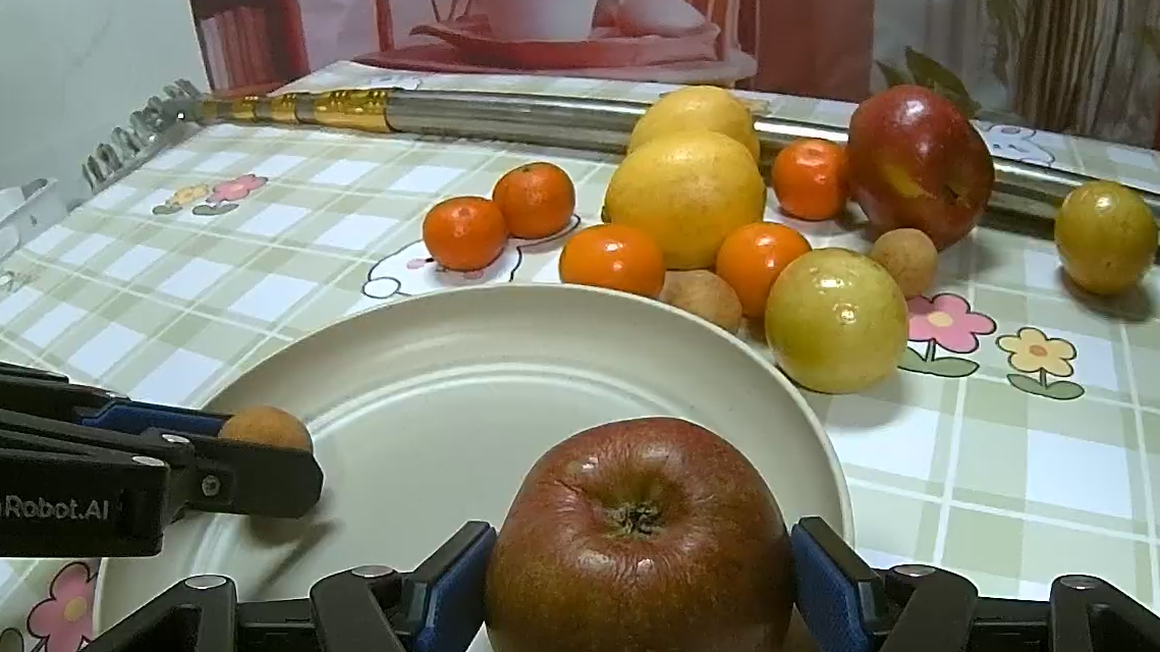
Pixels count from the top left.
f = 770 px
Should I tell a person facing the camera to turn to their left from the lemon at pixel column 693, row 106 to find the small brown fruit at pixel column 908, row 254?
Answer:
yes
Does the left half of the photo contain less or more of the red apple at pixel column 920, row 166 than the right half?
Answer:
less
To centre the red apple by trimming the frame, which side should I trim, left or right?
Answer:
left
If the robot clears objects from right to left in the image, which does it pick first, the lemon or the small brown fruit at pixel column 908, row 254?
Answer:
the small brown fruit
